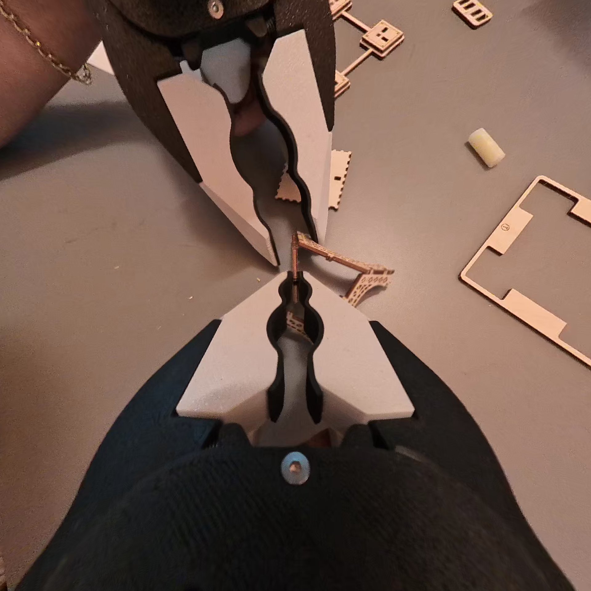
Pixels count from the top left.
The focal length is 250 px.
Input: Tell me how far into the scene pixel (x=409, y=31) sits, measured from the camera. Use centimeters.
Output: About 20.0cm from the camera.
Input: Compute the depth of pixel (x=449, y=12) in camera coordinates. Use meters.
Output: Pixel (x=449, y=12) sits about 0.199m away.
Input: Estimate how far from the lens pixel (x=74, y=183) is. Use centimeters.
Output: Approximately 20.6cm.
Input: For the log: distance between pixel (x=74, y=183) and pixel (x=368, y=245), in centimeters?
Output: Around 24.3cm.
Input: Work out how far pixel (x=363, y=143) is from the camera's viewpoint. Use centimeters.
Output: About 18.5cm from the camera.
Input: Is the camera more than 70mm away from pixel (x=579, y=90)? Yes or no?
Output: Yes
